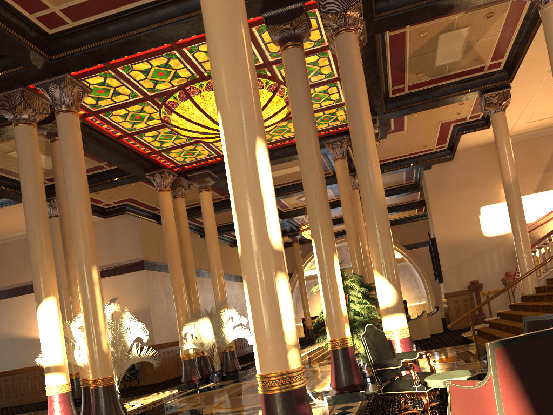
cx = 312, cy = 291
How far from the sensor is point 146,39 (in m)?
7.15

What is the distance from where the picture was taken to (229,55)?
11.7 ft

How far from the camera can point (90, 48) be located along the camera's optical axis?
7177mm

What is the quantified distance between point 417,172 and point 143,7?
513 inches

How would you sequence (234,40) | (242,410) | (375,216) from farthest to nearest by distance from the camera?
(242,410)
(375,216)
(234,40)

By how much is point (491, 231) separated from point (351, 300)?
35.6 ft

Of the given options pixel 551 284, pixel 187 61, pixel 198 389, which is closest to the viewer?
pixel 187 61

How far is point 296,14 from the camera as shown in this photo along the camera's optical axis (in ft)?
22.7

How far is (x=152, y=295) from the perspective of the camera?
16.8 meters

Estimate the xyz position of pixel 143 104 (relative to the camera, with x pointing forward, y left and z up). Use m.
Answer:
(9.60, 3.53, 3.82)

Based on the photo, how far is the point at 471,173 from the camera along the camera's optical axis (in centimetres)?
1686

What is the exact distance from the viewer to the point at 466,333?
1248cm

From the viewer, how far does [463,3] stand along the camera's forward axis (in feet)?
25.1

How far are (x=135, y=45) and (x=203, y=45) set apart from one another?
4.02 feet

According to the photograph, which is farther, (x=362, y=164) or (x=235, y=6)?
(x=362, y=164)

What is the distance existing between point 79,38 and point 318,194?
4.41m

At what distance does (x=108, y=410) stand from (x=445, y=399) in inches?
207

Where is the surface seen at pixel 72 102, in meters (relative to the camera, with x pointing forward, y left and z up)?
(7.82, 4.06, 3.13)

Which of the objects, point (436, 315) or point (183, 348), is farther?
point (436, 315)

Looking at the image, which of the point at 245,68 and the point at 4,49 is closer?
the point at 245,68

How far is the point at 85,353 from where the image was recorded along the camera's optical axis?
8.28 meters

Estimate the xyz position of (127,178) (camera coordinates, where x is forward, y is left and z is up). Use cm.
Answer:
(1276, 511, 307)

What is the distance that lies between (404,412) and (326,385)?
12.2ft
